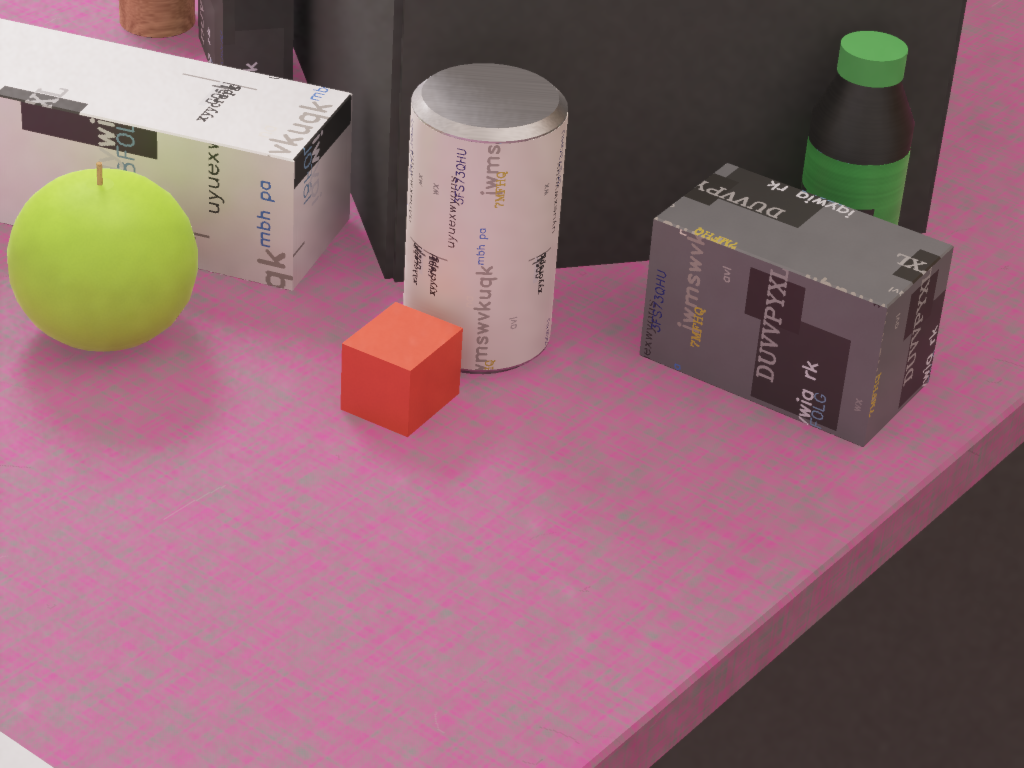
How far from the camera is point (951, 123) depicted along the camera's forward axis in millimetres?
1300

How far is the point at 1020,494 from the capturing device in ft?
7.664

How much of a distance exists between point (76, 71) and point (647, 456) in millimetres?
331

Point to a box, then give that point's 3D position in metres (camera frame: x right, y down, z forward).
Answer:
[794,302], at (0.119, -0.034, 1.036)

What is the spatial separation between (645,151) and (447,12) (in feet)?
0.404

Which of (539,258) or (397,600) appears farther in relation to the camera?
(539,258)

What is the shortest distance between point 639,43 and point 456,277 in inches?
5.61

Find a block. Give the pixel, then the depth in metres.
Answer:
(401, 369), 1.021 metres

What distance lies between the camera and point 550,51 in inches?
42.90

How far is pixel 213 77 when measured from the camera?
1.147m

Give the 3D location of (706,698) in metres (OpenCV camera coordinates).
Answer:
(0.074, 0.120, 0.938)

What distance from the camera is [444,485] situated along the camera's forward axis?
101.1 cm

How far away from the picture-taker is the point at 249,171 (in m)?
1.098

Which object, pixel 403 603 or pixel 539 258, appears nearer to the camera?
pixel 403 603

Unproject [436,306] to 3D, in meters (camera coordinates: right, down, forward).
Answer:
(-0.032, -0.033, 1.061)

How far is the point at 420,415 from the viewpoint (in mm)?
1041

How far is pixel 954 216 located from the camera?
121.9 cm

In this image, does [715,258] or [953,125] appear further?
[953,125]

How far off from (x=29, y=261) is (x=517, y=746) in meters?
0.313
